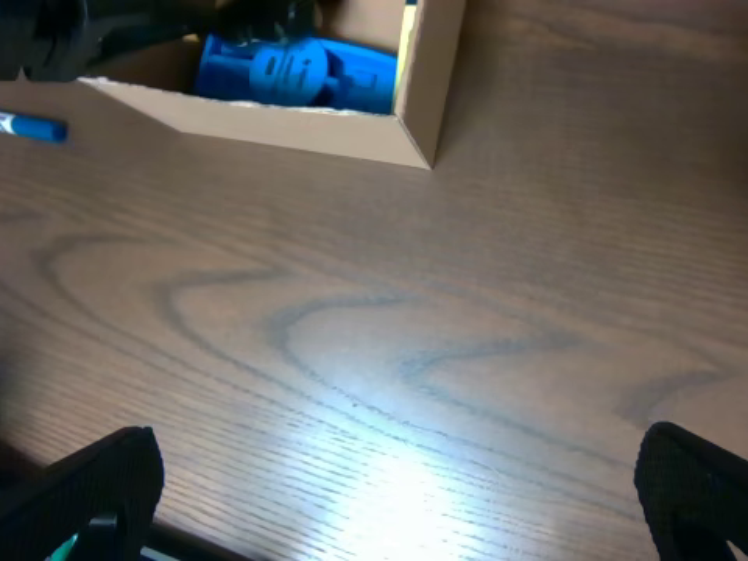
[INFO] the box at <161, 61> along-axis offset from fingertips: 11.6 inches
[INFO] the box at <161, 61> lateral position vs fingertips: left: 6.3 inches
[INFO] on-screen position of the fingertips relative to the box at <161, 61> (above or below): below
